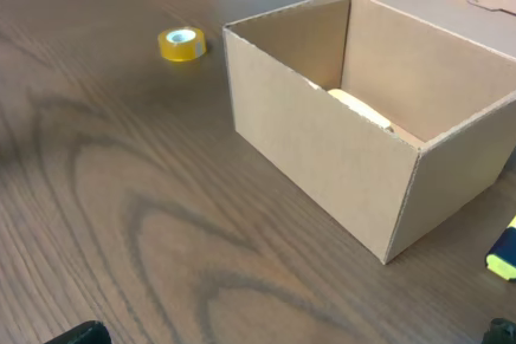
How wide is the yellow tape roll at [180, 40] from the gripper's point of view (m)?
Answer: 0.055 m.
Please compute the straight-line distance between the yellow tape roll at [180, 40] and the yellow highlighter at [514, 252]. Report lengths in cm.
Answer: 41.2 cm.
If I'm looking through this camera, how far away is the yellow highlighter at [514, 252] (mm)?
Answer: 254 mm.
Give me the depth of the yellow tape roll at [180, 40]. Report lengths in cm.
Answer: 45.2 cm.
